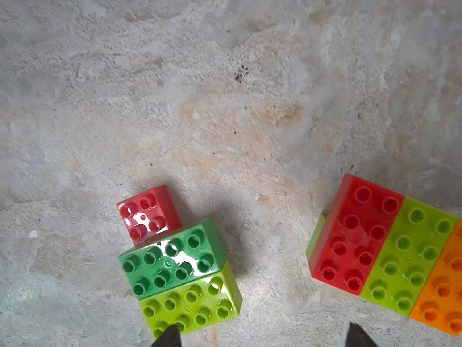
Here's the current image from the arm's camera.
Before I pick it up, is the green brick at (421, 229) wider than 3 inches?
No
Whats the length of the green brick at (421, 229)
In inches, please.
2.5
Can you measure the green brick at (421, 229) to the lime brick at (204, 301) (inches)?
5.6
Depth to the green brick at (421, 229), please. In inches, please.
5.6
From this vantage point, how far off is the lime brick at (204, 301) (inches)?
6.5
